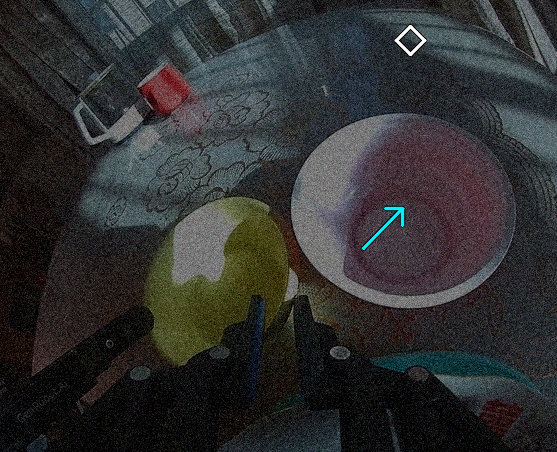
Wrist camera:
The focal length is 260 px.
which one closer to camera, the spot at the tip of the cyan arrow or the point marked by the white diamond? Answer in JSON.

{"value": "spot at the tip of the cyan arrow"}

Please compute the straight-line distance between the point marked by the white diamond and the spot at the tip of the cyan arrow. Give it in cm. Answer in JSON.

{"value_cm": 31}

